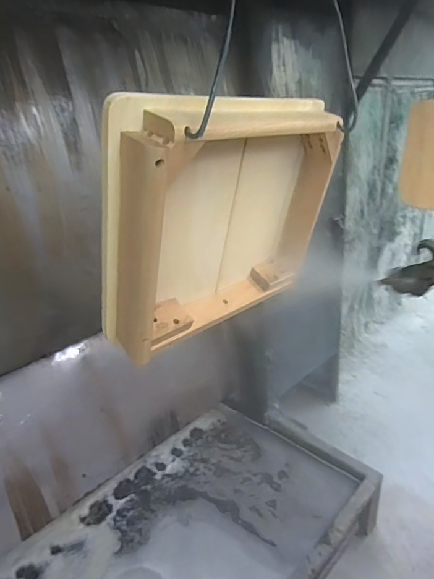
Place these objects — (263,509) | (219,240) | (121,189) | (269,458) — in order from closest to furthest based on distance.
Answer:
1. (121,189)
2. (219,240)
3. (263,509)
4. (269,458)

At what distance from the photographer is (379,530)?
2051 mm

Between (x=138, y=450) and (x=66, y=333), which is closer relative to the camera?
(x=66, y=333)

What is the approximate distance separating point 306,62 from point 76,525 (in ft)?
8.332

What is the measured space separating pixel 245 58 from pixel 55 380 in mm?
1665

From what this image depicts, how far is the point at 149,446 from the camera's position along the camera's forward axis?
6.573ft

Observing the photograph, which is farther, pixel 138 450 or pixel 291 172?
pixel 138 450

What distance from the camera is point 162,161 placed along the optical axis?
1.384 ft

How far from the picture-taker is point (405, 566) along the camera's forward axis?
6.239 ft

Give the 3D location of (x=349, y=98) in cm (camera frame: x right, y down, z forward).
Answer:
(73.7, -106.3, 216.7)

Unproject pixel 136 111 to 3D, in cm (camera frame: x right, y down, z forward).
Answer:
(-9.1, -20.0, 43.8)

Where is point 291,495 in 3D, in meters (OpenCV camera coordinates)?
(0.377, 1.042, 1.976)

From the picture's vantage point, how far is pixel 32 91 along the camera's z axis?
3.812ft

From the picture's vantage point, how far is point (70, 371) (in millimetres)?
1827

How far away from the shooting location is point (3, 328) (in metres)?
1.385

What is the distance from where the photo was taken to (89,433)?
185.4 cm

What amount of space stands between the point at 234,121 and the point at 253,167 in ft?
0.473

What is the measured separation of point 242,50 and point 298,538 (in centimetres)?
215.0

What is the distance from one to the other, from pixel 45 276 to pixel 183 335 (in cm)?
95.6

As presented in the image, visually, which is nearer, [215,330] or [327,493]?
[327,493]

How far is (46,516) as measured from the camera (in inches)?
67.20

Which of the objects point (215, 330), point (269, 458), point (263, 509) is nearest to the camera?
point (263, 509)

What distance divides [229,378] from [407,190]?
58.88 inches
